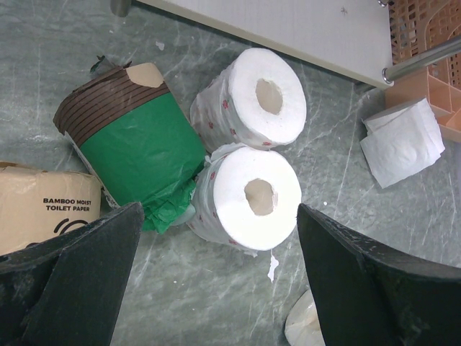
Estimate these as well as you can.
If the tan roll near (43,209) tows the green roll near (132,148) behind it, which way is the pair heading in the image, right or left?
left

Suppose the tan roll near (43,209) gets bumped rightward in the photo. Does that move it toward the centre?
yes

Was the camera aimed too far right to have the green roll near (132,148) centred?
yes

